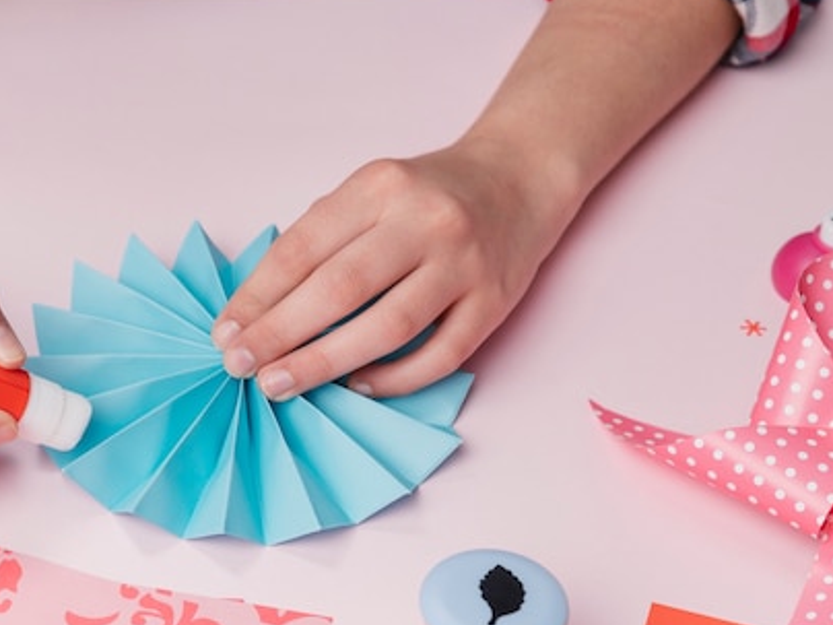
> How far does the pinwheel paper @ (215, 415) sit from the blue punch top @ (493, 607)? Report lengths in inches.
6.4 in
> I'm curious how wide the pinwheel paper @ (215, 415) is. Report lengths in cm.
15.2 cm
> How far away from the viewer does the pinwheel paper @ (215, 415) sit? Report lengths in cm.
90.4 cm
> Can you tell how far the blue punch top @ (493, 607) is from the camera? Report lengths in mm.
782 mm
